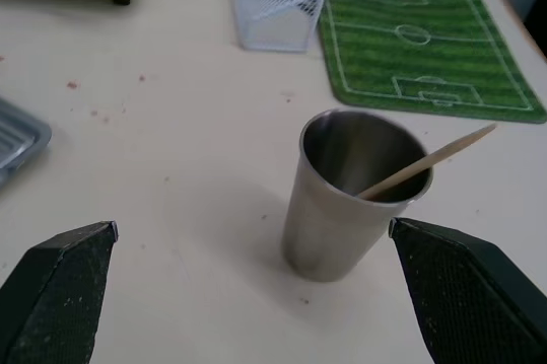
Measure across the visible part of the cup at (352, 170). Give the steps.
Physical size ≈ 9.8 cm
Endpoints: (282, 244), (397, 125)
Size in the image = √((397 − 282)² + (244 − 125)²) = 165 px
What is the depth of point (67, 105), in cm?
32.2
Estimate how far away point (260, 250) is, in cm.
26.5
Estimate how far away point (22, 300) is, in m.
0.064
